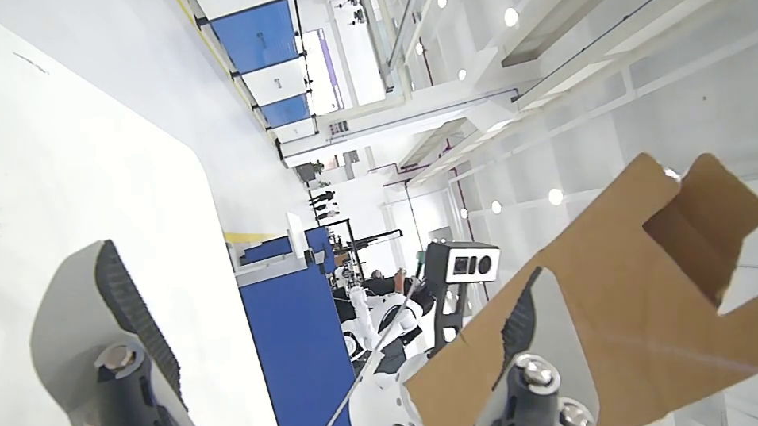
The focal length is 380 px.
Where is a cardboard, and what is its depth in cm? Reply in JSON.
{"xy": [644, 267], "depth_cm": 16.7}
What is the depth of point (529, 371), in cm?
8.5
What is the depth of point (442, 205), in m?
7.20
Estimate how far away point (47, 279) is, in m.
0.23
